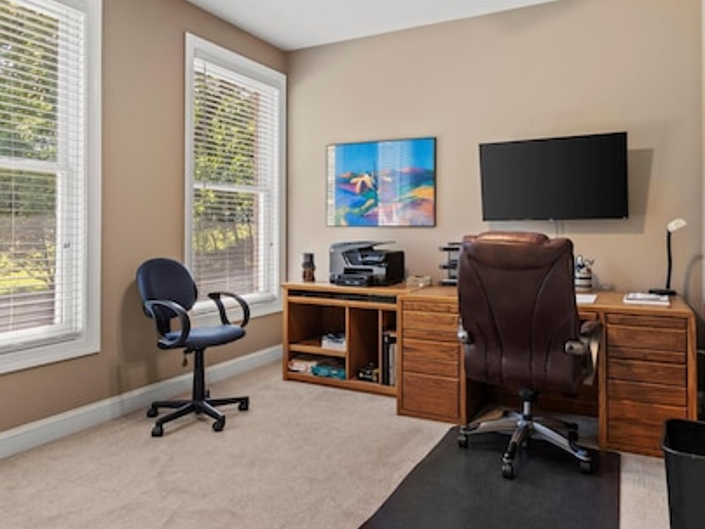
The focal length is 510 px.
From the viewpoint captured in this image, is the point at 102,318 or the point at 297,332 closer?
the point at 102,318

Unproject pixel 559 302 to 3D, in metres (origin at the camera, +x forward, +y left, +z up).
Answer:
(2.23, -0.93, -0.17)

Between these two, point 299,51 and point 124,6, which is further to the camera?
point 299,51

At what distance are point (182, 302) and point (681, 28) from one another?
3.63 meters

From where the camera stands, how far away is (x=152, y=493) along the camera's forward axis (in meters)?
2.40

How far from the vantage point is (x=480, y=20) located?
3587mm

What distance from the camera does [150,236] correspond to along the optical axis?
3.50m

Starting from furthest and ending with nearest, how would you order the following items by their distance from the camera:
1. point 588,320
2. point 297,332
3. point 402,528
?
point 297,332
point 588,320
point 402,528

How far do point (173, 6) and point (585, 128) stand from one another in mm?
2959

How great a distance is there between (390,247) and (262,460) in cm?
195

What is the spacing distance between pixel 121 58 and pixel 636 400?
3569 mm

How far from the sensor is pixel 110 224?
3.24 metres

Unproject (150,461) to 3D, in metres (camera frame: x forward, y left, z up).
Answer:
(2.71, 0.98, -0.96)

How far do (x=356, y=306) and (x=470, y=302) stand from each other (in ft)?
4.27

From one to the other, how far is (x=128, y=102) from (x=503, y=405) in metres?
3.10

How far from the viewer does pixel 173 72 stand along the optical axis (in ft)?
11.7

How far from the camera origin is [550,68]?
11.0 ft

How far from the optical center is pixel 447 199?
3.84m

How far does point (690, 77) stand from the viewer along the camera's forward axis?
294 cm

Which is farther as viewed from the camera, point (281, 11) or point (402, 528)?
point (281, 11)

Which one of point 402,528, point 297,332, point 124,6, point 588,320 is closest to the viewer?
point 402,528

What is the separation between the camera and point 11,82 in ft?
9.00

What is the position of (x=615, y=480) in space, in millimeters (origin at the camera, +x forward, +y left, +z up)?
(2354, -1222, -997)
